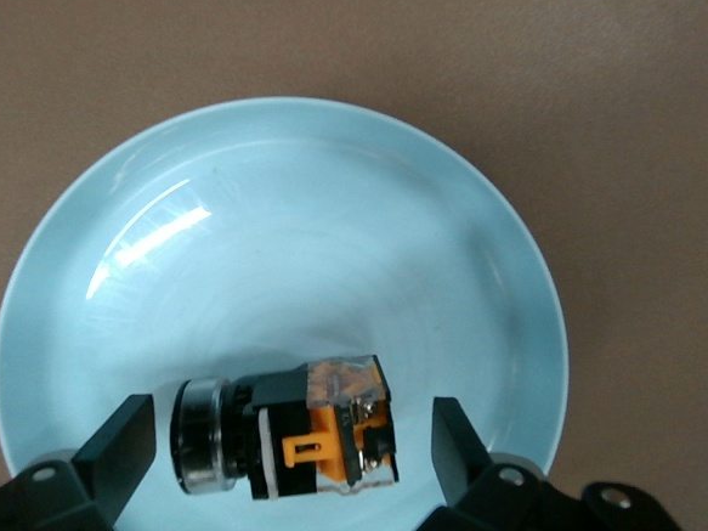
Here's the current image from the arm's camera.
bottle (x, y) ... bottle not found
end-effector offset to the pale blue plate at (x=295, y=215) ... right by 0 centimeters, up by 7 centimeters, forward by 0 centimeters
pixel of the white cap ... not in the image
